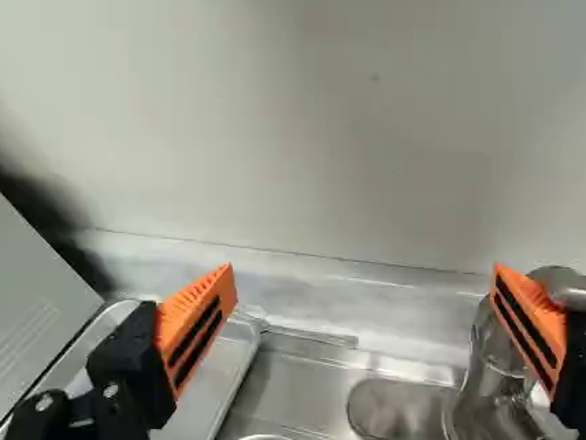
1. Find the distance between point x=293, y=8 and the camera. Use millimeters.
The camera is 209 mm from point x=293, y=8.
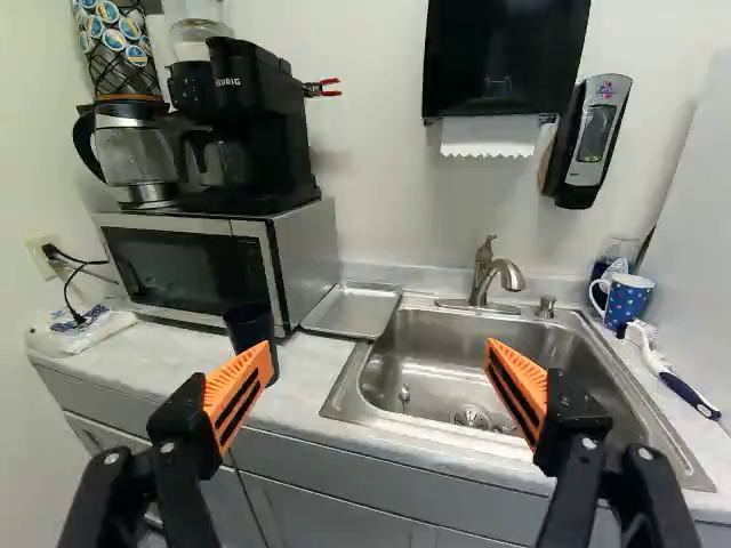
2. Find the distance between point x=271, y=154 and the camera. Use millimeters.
The camera is 657 mm from point x=271, y=154.
